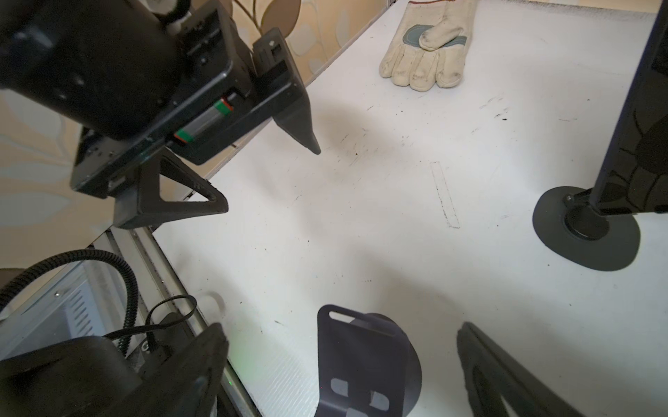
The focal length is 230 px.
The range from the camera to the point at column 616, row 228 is 23 centimeters.
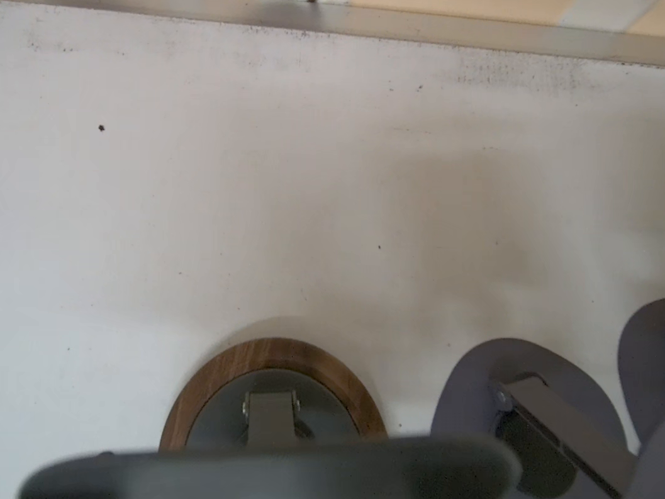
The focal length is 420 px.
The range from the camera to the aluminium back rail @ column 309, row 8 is 25 centimeters.
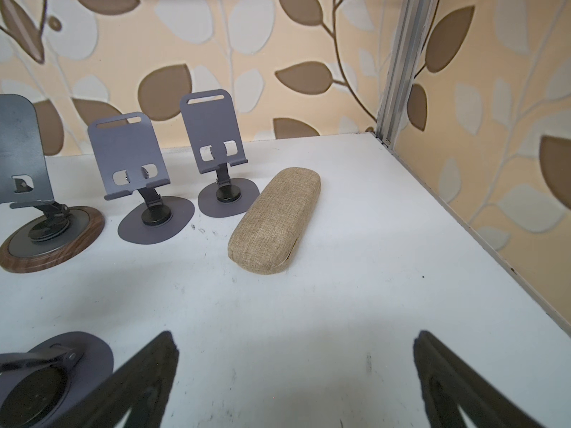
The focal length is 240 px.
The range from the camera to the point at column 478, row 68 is 32 centimeters.
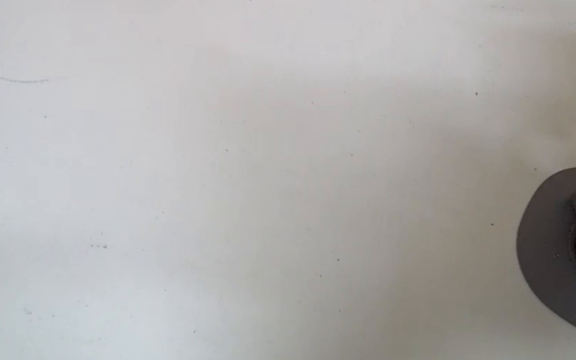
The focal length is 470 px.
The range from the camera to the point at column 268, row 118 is 28 centimeters.
